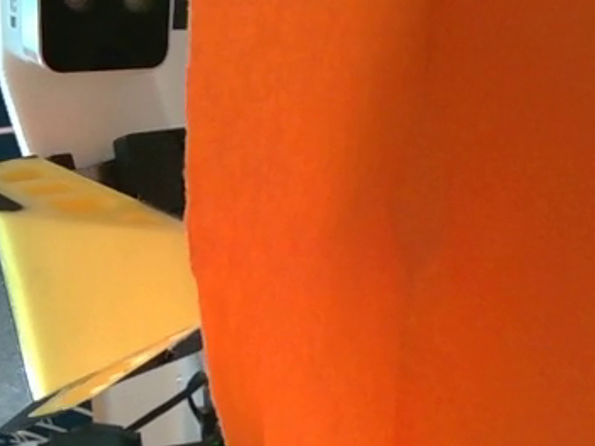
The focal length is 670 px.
Q1. Between the spot at (97, 265) and the spot at (73, 107), which is further from where the shot was taken?
A) the spot at (97, 265) B) the spot at (73, 107)
A1. B

Q2. Along the viewing direction, how far away is the spot at (592, 33)?
A) 27 millimeters B) 128 millimeters C) 59 millimeters
A2. B

Q3. how far away is the spot at (2, 373) from the camera in this shot
A) 243 millimeters B) 124 millimeters C) 64 millimeters
A3. B

Q4. I need to know which is nearer the camera, the spot at (38, 99) or the spot at (39, 299).
A) the spot at (39, 299) B) the spot at (38, 99)
A4. A

Q5. depth from camera for the spot at (165, 214)
A) 123 millimeters B) 248 millimeters
A5. A

